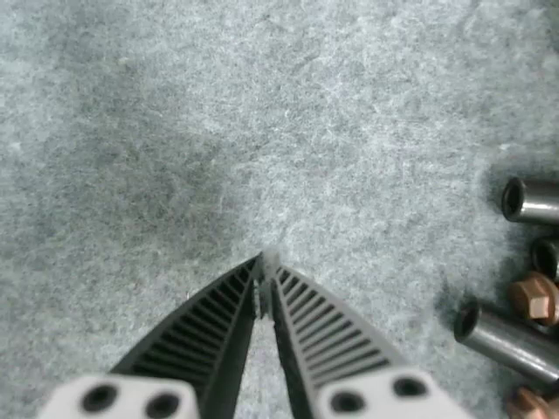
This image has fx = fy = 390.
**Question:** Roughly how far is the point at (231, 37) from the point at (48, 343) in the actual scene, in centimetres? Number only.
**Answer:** 15.4

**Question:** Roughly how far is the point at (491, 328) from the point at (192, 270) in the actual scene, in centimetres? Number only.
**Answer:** 11.7

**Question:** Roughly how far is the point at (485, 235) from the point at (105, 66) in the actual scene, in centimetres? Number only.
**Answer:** 17.9

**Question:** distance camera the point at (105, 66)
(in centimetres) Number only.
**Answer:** 17.8

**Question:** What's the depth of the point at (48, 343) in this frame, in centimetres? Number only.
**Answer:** 16.8

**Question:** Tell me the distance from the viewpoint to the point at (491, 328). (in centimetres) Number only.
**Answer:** 14.4

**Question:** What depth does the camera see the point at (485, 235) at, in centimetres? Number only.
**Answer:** 16.1

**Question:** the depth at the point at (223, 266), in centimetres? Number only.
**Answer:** 16.6

